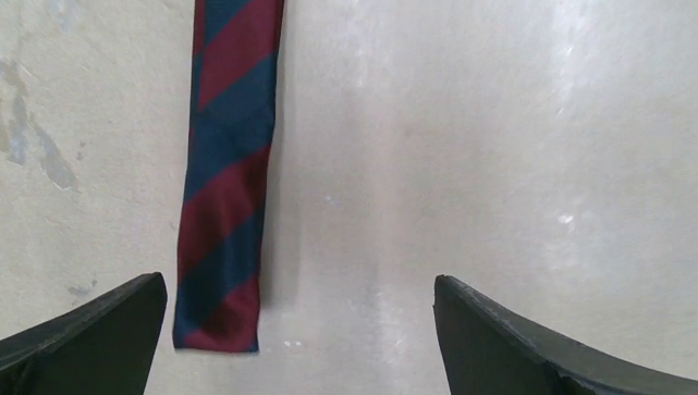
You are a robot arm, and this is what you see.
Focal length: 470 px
<question>Out of the surface at <109, 379> and the surface at <365, 313>, which is closer in?</question>
<answer>the surface at <109, 379></answer>
<question>What is the distance between the camera and the surface at <455, 316>?</question>
<answer>0.125 m</answer>
<question>What is the distance between the camera and the surface at <210, 175>?</question>
<answer>0.206 m</answer>
